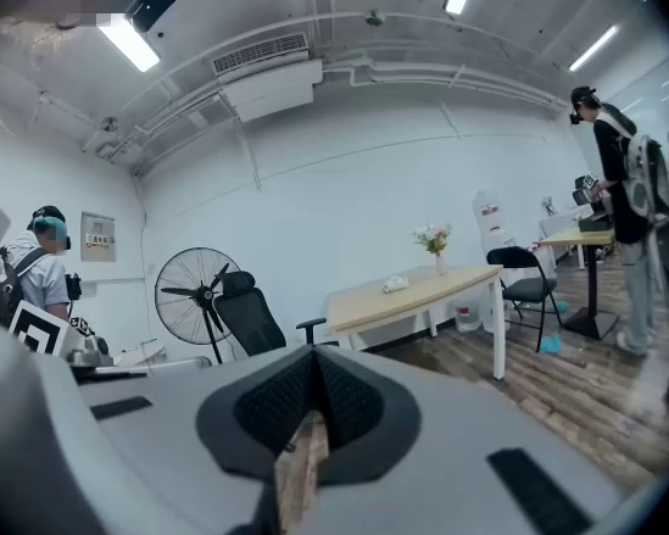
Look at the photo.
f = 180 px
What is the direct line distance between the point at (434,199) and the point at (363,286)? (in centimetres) ~122.4 centimetres
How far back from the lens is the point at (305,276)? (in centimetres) ~177.1 centimetres
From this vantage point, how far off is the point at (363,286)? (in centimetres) ~157.0 centimetres
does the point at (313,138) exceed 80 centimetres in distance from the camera yes
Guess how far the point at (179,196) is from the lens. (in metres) ~1.728 metres
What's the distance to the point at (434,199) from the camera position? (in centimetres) ~177.2 centimetres
